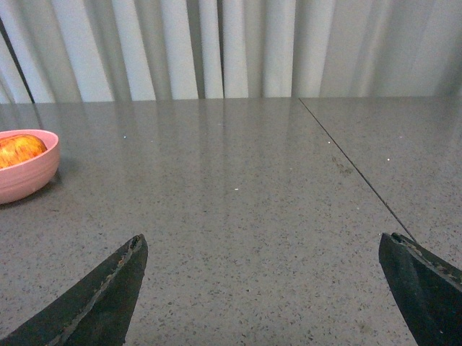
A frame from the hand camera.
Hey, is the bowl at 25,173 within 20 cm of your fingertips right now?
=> No
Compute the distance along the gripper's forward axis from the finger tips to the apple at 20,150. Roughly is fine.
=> 0.24 m.
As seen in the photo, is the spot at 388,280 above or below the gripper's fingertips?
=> In the photo, the spot at 388,280 is below the gripper's fingertips.
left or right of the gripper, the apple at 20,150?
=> Left, no doubt.
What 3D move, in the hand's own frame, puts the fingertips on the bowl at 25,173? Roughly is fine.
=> In the end effector's own frame, reaching the bowl at 25,173 takes a move of 0.24 m left, 0.09 m down and 0.20 m forward.
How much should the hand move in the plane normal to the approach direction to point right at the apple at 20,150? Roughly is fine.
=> Move the gripper 0.26 m left and 0.08 m down.
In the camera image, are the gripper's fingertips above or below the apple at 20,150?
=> The gripper's fingertips appear below the apple at 20,150 in the camera image.
